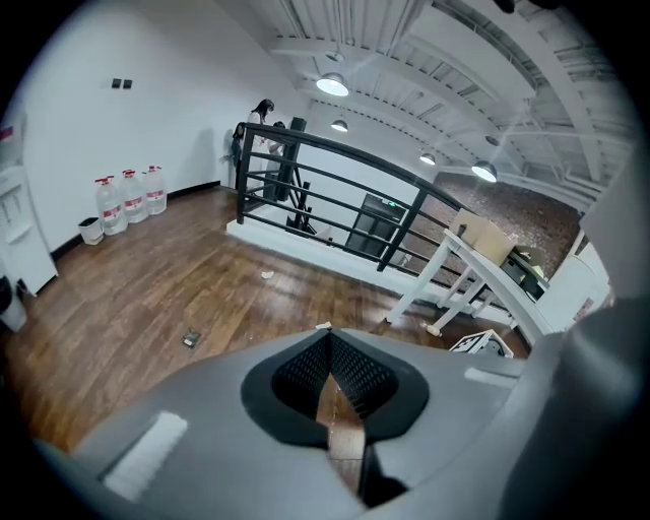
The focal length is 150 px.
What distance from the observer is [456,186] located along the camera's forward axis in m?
4.007

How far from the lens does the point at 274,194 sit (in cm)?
201.2

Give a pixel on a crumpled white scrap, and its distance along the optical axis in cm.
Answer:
[266,274], 109.1 cm

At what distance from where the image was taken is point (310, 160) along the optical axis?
440.1 cm

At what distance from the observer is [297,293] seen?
41.36 inches

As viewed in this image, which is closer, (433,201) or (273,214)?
(273,214)

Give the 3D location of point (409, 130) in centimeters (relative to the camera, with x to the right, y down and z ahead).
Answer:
(288.2, -429.8, 392.3)

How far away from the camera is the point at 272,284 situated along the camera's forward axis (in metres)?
1.034

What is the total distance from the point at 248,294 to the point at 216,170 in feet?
8.509

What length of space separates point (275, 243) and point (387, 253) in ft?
3.362

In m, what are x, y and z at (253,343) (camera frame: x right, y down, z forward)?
(-0.361, 0.441, 0.671)

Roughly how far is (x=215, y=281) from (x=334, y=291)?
857 mm

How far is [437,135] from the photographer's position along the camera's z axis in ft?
10.819

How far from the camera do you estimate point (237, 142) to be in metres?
2.216

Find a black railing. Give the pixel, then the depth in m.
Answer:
(336,189), 4.728 m

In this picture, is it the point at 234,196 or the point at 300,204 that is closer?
the point at 234,196

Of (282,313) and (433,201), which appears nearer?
(282,313)

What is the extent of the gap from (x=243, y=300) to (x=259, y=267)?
1.080 feet

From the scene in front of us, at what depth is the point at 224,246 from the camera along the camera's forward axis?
3.869 ft
